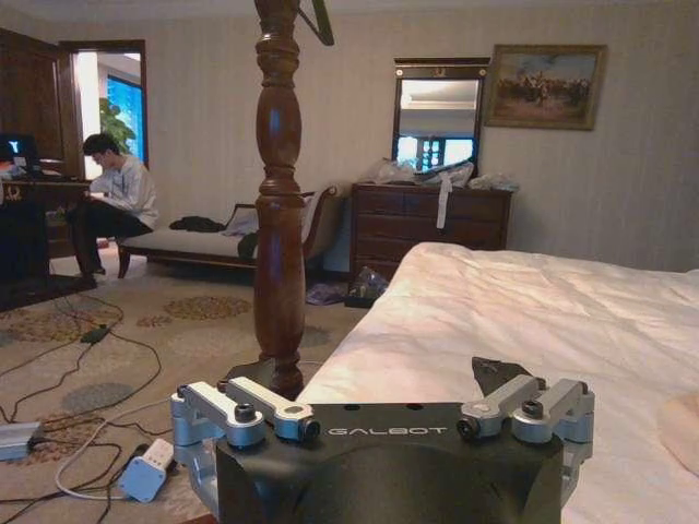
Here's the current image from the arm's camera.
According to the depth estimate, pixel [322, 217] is 3.2 m from the camera.
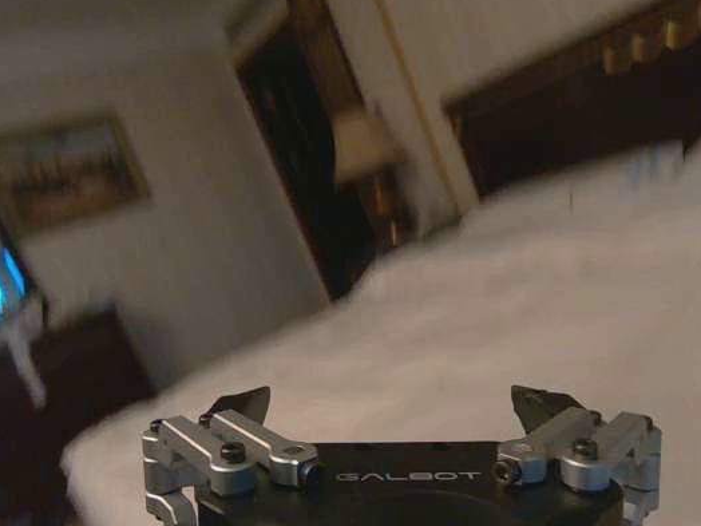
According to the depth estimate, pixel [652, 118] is 2.0 m from the camera.
